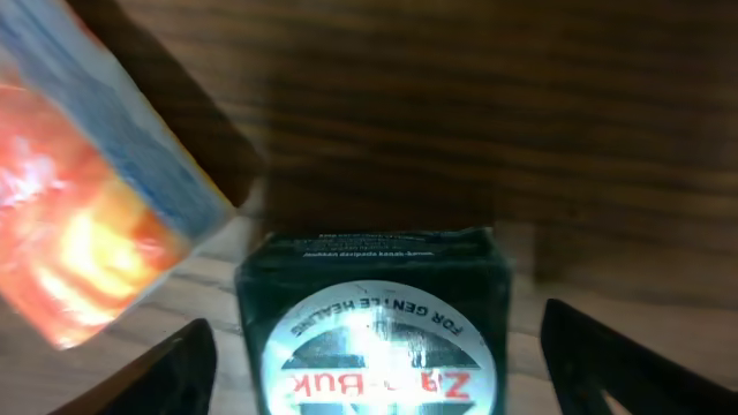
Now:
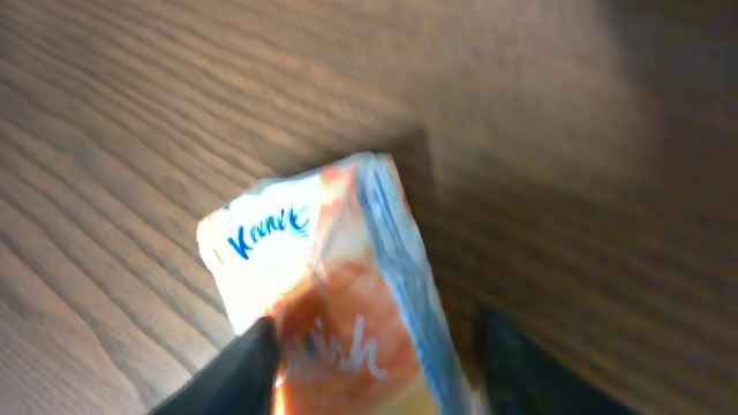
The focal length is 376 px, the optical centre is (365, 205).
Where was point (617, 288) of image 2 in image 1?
[316, 52]
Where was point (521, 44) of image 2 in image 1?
out of view
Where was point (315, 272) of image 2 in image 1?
out of view
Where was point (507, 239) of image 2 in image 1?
[206, 40]
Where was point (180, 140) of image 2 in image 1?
out of view
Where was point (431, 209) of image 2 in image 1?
[125, 36]
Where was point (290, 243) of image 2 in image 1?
out of view
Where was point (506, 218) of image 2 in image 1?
[197, 18]
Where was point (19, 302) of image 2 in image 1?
out of view
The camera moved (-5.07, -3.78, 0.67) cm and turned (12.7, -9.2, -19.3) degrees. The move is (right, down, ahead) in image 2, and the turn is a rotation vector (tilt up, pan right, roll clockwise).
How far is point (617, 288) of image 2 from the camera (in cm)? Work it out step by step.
Match in image 1: (316, 52)
Lens distortion: small
Without the rotation = (316, 52) rotated by (-12.7, 9.2, 19.3) degrees = (414, 144)
Shift in x = 414 − 617 = -203 px
Pixels from centre = 414 − 365 = 49 px
Depth = (focal length × move right − pixels from centre × move ahead) / shift = (376 × (-5.07) − 49 × 0.67) / (-203) = (-1906.32 − 32.83) / (-203) = -1939.15 / (-203) = 9.6 cm
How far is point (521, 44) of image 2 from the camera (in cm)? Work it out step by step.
Match in image 1: out of view, so can't triangulate
Estimated depth ≈ 10.2 cm
